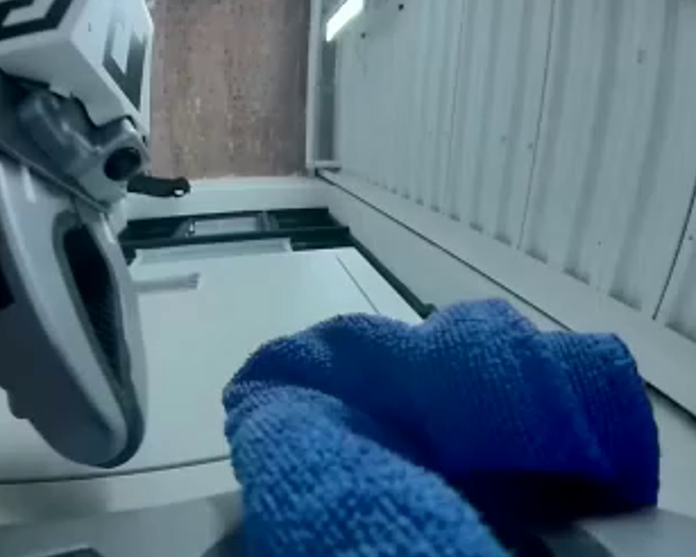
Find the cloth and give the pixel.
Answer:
[418,476]

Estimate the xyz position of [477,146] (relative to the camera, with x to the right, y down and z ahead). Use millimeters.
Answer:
(746, -800, 1859)

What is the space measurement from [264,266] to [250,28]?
16.218 feet

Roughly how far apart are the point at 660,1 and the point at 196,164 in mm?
4842

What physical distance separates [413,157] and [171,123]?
3308mm

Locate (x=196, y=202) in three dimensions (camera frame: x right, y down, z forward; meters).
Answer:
(-1.776, -0.870, 3.905)

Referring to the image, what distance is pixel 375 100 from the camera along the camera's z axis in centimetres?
332.6

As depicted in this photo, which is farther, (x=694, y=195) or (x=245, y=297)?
(x=694, y=195)

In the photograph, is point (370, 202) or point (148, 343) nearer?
point (148, 343)

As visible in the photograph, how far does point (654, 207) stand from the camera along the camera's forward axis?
0.869 m

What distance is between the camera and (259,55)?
160.84 inches

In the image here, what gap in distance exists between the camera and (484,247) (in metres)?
1.727

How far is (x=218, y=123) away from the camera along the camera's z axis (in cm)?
429.7

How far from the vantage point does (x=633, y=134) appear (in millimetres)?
919

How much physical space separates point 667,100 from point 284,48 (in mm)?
4597

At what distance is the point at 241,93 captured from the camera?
4.230 meters

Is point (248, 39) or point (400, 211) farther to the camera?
point (248, 39)

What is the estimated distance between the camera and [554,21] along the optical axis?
3.870 ft
